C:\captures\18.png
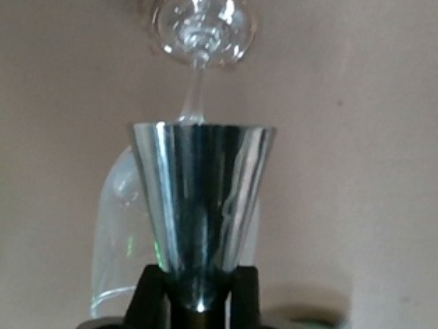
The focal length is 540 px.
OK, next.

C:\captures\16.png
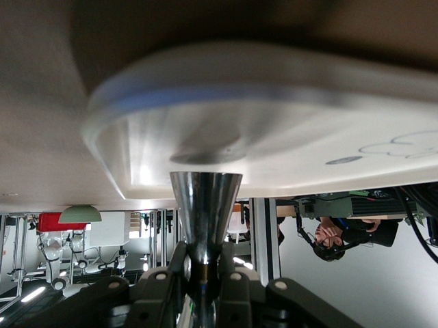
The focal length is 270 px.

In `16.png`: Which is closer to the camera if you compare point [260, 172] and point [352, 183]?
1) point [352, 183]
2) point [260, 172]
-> 2
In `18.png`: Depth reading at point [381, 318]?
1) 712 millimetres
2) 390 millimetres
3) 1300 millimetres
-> 1
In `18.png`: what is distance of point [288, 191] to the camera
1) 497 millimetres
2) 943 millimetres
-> 1
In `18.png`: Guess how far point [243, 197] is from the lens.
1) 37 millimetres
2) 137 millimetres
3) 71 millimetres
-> 2
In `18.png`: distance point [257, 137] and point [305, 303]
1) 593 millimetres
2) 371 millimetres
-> 1
